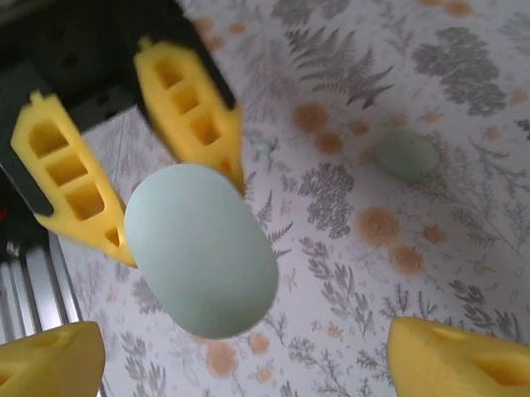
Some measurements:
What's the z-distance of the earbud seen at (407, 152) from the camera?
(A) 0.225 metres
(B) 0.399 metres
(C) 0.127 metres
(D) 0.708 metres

(B) 0.399 metres

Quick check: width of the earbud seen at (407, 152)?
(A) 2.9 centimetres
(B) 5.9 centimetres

(B) 5.9 centimetres

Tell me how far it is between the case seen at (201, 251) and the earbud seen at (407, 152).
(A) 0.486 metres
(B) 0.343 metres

(B) 0.343 metres

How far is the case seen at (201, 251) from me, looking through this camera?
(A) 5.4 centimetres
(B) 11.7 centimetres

(B) 11.7 centimetres

